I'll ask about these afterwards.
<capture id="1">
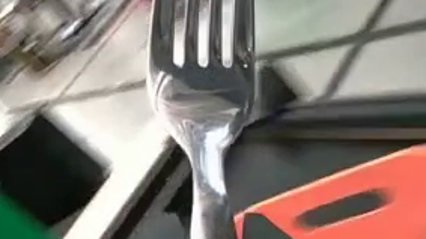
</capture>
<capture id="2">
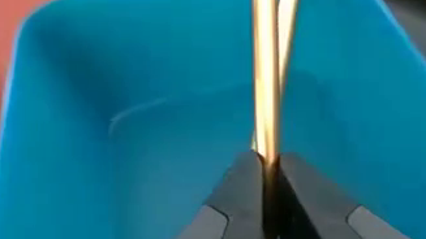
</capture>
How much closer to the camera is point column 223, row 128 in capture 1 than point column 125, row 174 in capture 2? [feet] 0.2 feet
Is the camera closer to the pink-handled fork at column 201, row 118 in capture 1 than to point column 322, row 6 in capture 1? yep
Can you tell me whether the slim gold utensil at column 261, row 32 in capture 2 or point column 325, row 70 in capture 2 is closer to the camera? the slim gold utensil at column 261, row 32 in capture 2
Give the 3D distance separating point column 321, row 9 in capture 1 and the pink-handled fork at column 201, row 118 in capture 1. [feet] around 8.8 feet
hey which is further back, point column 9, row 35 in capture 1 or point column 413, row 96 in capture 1 point column 9, row 35 in capture 1
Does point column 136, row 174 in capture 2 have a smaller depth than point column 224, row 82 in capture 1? nope
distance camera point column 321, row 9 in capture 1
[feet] around 8.8 feet
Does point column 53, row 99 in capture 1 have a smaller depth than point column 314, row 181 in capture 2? nope
